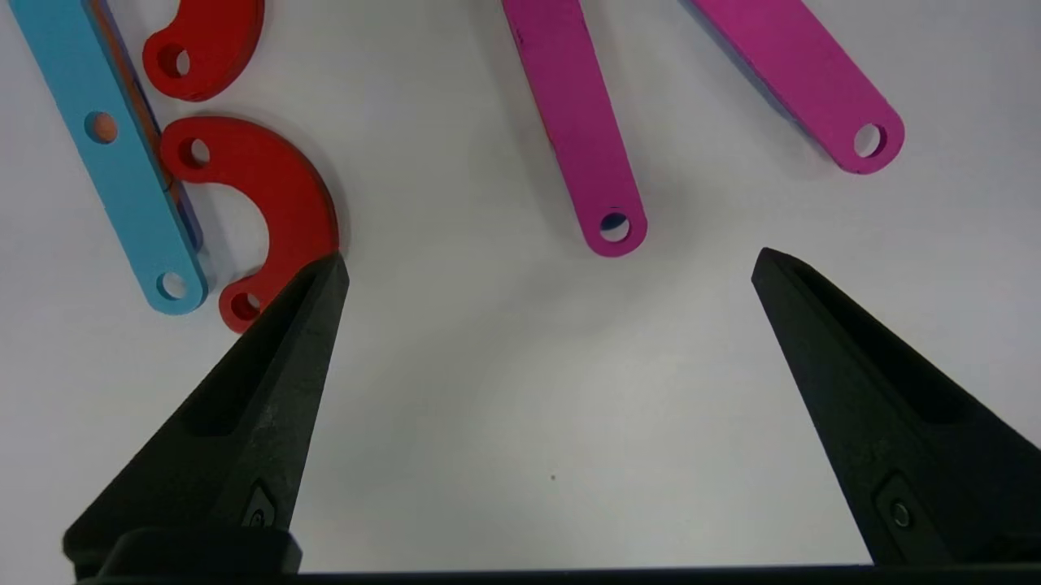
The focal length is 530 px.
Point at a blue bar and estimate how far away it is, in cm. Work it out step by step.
Pixel: (122, 153)
Endpoints: (84, 163), (158, 128)
Size in the image = sqrt((158 - 84)**2 + (163 - 128)**2) = 82 px
Real size ~ 2.3 cm
Depth = focal length * real size / size in the image = 530 * 2.3 / 82 = 14.9 cm
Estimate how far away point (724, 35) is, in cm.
14.7
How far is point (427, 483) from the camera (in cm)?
20.0
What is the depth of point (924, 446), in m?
0.071
